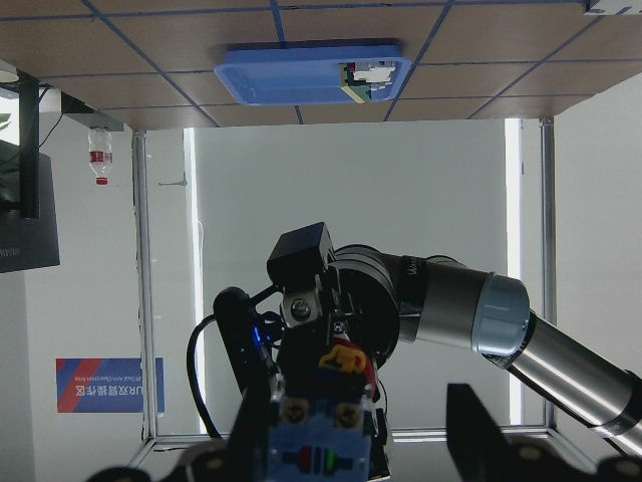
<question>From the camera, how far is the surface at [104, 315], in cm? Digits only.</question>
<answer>242.3</answer>
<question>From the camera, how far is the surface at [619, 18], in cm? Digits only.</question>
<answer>69.8</answer>
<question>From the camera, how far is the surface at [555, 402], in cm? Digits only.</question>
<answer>54.1</answer>
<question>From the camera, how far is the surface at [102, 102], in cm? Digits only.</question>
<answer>105.7</answer>
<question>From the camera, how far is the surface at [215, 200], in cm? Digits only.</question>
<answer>237.0</answer>
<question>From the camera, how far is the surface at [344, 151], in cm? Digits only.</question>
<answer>231.5</answer>
